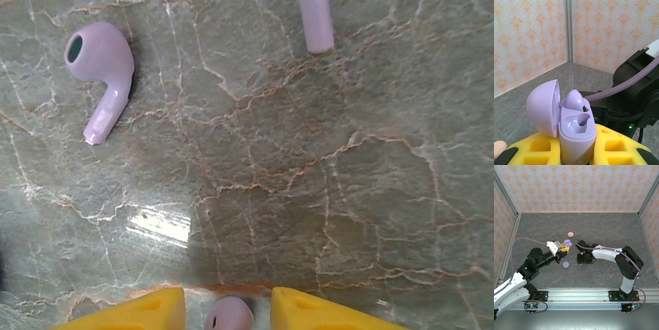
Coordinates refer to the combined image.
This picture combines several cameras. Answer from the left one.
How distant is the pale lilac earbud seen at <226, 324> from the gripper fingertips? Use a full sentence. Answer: Measured from the fingertips, the pale lilac earbud seen at <226, 324> is 0.7 cm away.
